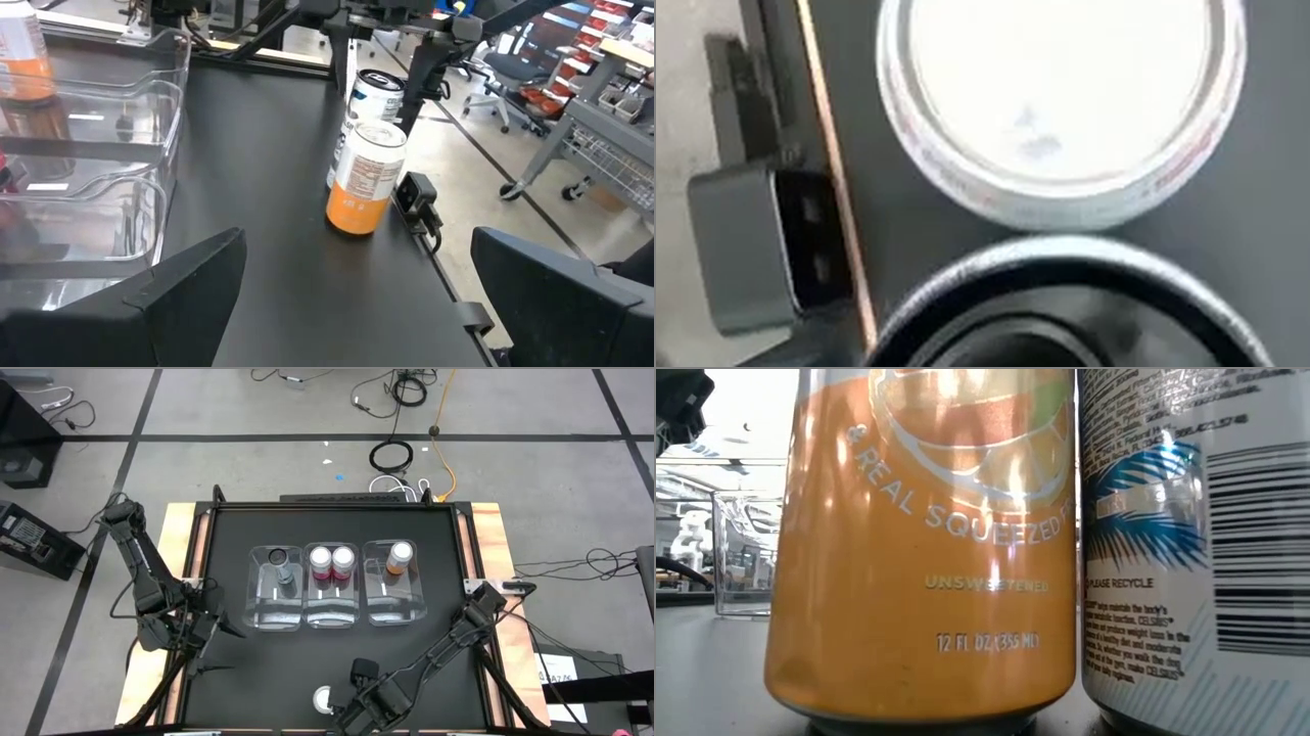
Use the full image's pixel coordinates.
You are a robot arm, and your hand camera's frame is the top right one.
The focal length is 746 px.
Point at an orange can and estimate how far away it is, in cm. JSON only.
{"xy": [1060, 44], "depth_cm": 12.6}
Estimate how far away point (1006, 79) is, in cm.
12.6
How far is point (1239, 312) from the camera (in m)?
0.241
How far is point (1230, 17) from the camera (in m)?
0.124
